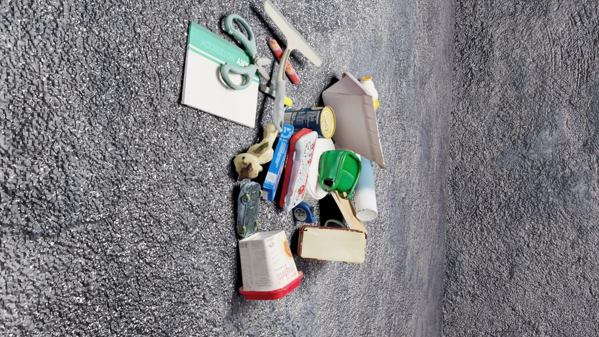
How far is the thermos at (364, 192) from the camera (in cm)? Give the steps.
Edge pixels: (361, 156), (367, 221)
True size across the line of sight ≈ 20.4 cm
Size in pixels = √((367 - 361)² + (221 - 156)²) = 65 px
Focal length ≈ 430 px
Distance = focal length × true size / size in pixels = 430 × 20.4 / 65 = 135.0 cm
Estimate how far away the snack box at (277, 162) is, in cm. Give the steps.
Edge pixels: (288, 124), (265, 199)
True size across the line of sight ≈ 17.6 cm
Size in pixels = √((288 - 265)² + (199 - 124)²) = 78 px
Distance = focal length × true size / size in pixels = 430 × 17.6 / 78 = 97.0 cm
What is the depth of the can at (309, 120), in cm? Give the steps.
Edge pixels: (284, 122), (335, 122)
True size across the line of sight ≈ 12.2 cm
Size in pixels = 335 - 284 = 51 px
Distance = focal length × true size / size in pixels = 430 × 12.2 / 51 = 102.9 cm
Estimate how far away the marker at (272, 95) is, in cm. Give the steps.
Edge pixels: (258, 85), (292, 104)
True size across the line of sight ≈ 8.8 cm
Size in pixels = √((292 - 258)² + (104 - 85)²) = 39 px
Distance = focal length × true size / size in pixels = 430 × 8.8 / 39 = 97.0 cm
